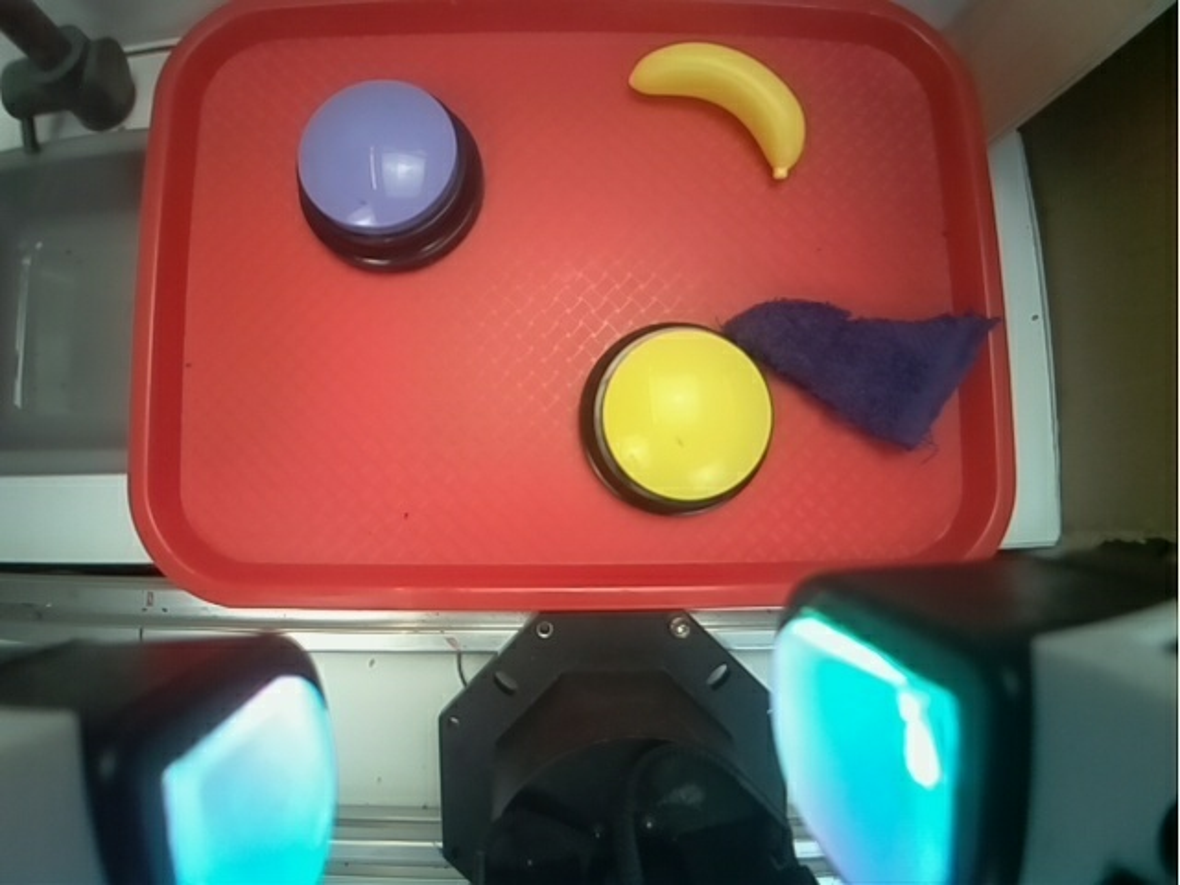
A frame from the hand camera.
Input: I'm about to grab the purple button located at [378, 148]. How wide is it? Tell me briefly.
Output: The physical width of the purple button located at [378, 148] comes out to 6.9cm.
Input: i need the depth for the purple button located at [378, 148]
Tell me briefly.
Output: The estimated depth of the purple button located at [378, 148] from the camera is 25.4cm.
